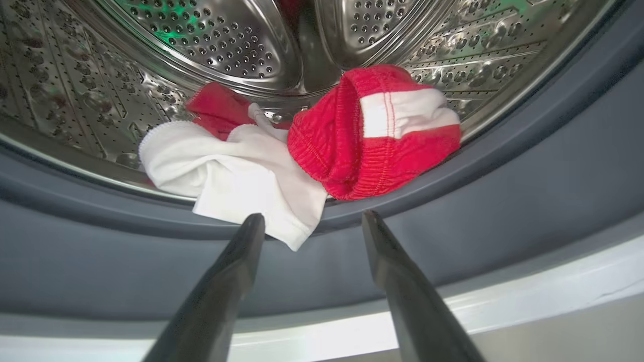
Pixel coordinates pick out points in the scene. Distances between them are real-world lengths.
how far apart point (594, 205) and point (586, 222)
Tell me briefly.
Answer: 0.3 in
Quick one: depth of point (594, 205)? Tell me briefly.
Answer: 4.0 in.
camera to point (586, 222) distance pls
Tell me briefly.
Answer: Looks like 4.0 in.
